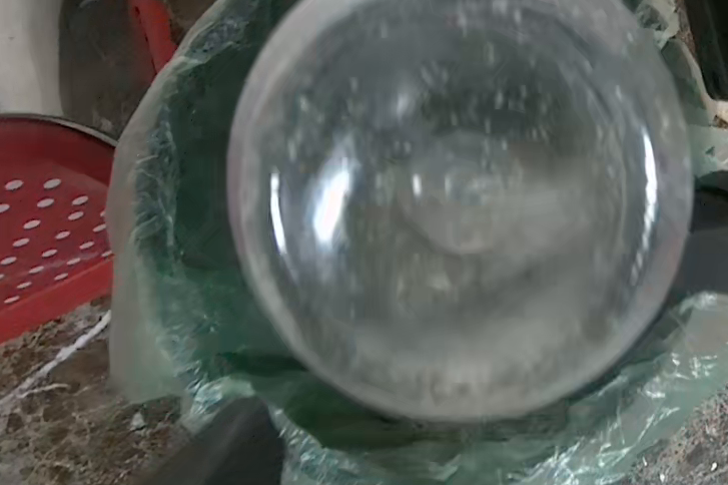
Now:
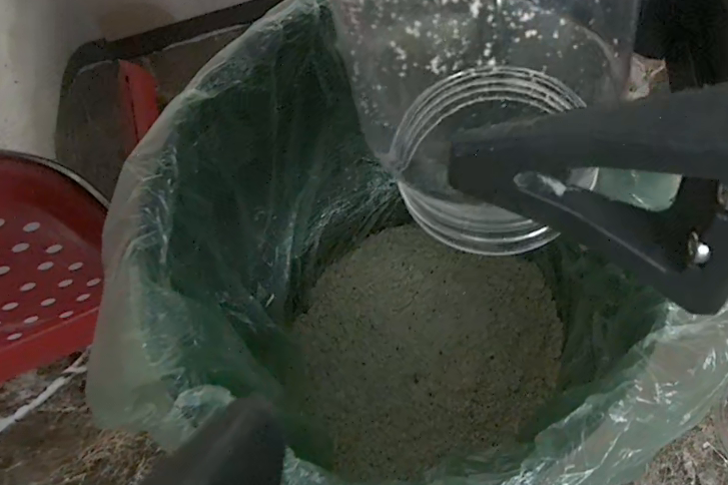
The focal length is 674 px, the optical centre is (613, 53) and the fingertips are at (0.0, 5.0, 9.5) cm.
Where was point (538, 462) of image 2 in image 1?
[573, 441]
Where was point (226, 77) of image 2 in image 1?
[216, 39]
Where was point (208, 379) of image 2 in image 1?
[229, 364]
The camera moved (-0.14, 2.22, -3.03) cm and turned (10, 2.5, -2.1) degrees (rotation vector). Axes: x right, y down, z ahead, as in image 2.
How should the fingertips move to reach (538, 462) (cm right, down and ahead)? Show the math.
In image 1: (573, 441)
Lens distortion: small
With the camera's turn undone = (573, 441) rotated by (-10, -2.5, 2.1) degrees = (518, 617)
Parallax in y = 617 - 462 = 155 px
Pixels from centre = 617 - 53 = 564 px
Depth = (focal length * move down - pixels from centre * move ahead) / parallax = (674 * 2.22 - 564 * (-3.03)) / 155 = (1496.28 - (-1708.92)) / 155 = 3205.2 / 155 = 20.7 cm
Right of the camera: about -2.3 cm
Down from the camera: about 11.8 cm
From the fingertips = (right, down, depth) - fingertips = (-2.3, 11.8, 20.7) - (0.0, 5.0, 9.5) = (-2.3, 6.8, 11.2) cm
Between the fingers? no
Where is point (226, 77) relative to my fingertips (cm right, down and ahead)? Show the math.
In image 1: (216, 39)
Lens distortion: small
With the camera's turn undone = (216, 39) rotated by (-10, -2.5, 2.1) degrees = (170, 143)
Parallax in y = 143 - 77 = 66 px
Pixels from centre = 143 - 53 = 90 px
Depth = (focal length * move down - pixels from centre * move ahead) / parallax = (674 * 2.22 - 90 * (-3.03)) / 66 = (1496.28 - (-272.7)) / 66 = 1768.98 / 66 = 26.8 cm
Right of the camera = (x - centre x) * depth / focal length = (226 - 613) * 26.8 / 674 = -15.4 cm
Down from the camera = (y - centre y) * depth / focal length = (77 - 53) * 26.8 / 674 = 1.0 cm
From the fingertips = (right, down, depth) - fingertips = (-15.4, 1.0, 26.8) - (0.0, 5.0, 9.5) = (-15.4, -4.0, 17.3) cm
Between the fingers? no
